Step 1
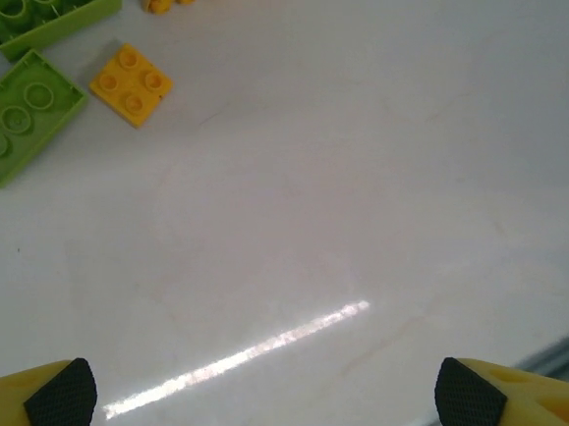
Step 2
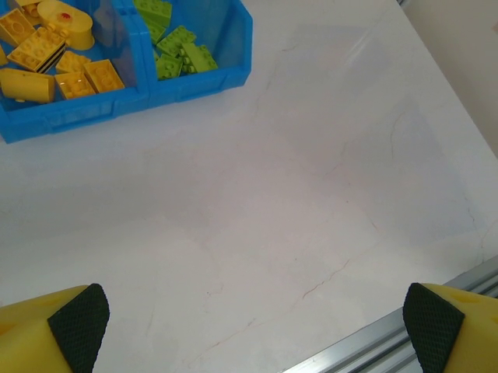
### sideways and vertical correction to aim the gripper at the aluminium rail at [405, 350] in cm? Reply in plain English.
20.6 centimeters to the right and 30.4 centimeters down to line up with the aluminium rail at [405, 350].

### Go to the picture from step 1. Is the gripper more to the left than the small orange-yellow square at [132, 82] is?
no

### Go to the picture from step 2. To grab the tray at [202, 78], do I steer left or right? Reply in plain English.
Looks like left.

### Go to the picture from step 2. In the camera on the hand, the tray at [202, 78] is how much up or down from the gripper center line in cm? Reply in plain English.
Target offset 2.7 centimeters up.

